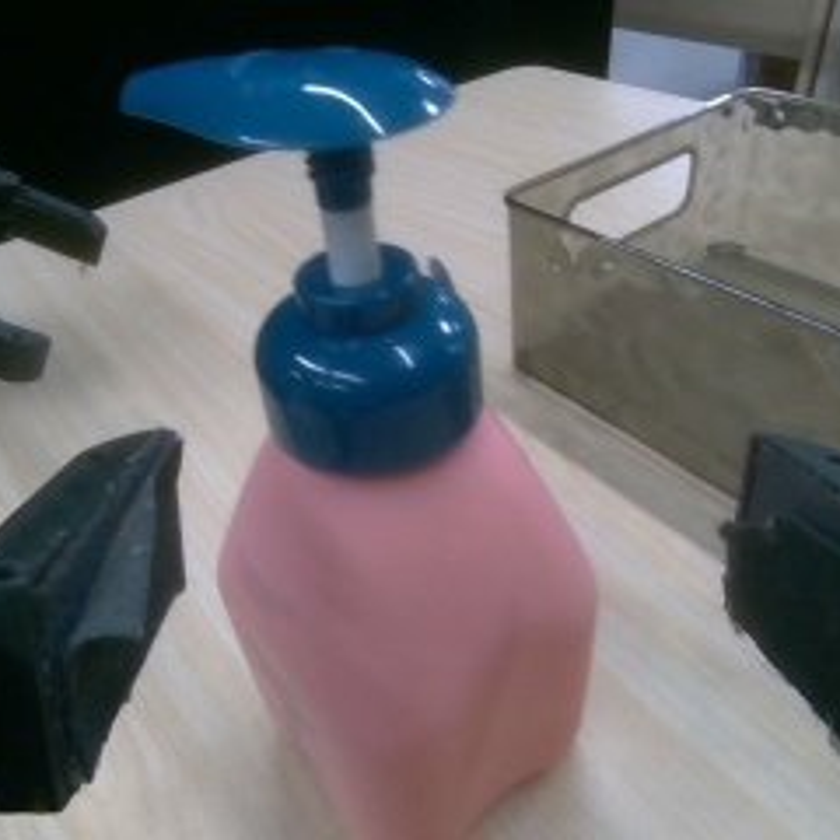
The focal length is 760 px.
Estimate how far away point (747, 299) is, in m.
0.21
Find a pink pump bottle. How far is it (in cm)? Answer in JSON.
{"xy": [407, 586], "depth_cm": 12.8}
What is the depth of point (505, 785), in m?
0.18
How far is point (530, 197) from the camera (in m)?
0.29
